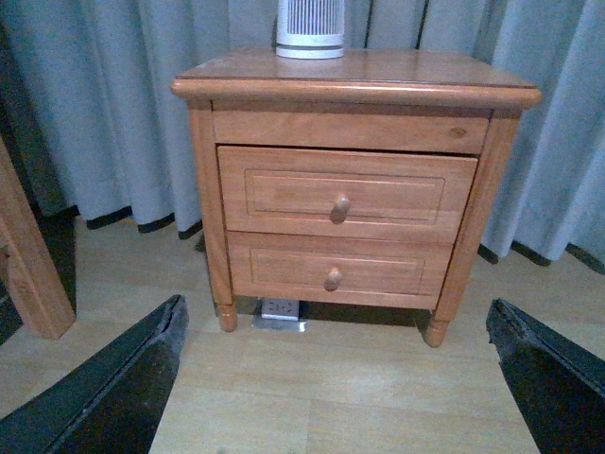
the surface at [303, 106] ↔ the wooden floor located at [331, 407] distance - 480mm.
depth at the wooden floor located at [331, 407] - 630mm.
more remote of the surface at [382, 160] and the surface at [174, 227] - The surface at [174, 227].
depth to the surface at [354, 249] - 597mm.
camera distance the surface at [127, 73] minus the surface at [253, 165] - 271mm.
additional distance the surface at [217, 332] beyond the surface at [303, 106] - 283mm.
